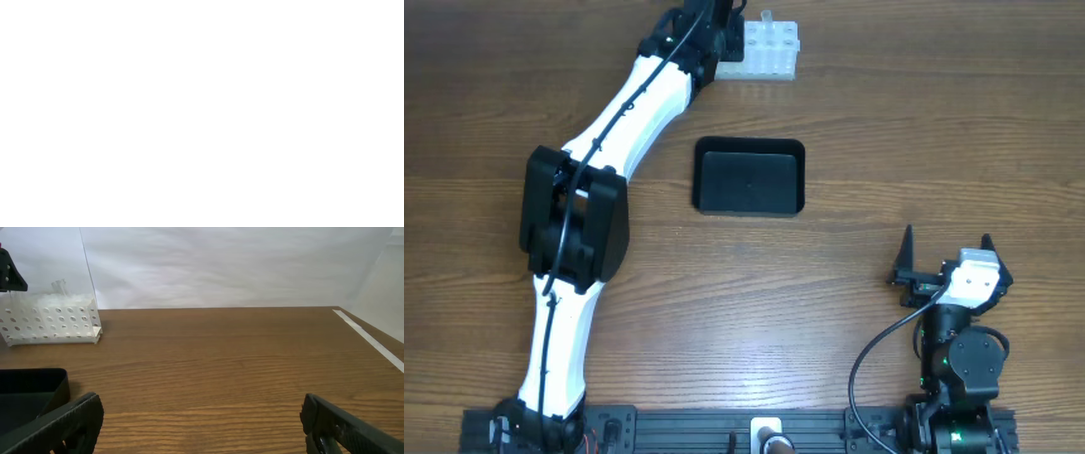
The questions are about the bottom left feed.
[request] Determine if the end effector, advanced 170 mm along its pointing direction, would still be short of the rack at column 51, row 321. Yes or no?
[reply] Yes.
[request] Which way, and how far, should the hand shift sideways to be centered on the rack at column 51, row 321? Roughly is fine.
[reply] Left by 312 mm.
